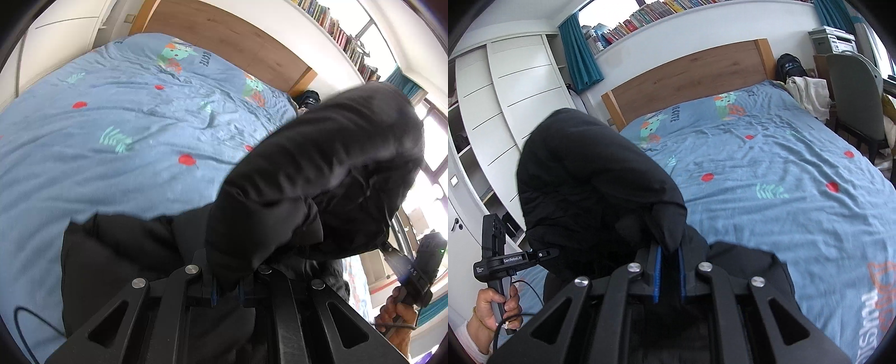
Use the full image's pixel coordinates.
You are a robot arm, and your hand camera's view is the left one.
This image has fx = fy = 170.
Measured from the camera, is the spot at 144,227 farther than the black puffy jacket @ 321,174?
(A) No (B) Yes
B
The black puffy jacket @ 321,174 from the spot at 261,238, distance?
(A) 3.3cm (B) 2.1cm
A
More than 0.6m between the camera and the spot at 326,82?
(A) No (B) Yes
B
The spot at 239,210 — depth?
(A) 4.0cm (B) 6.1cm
B
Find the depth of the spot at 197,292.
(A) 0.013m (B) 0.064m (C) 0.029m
B
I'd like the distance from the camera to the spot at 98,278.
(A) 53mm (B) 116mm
B
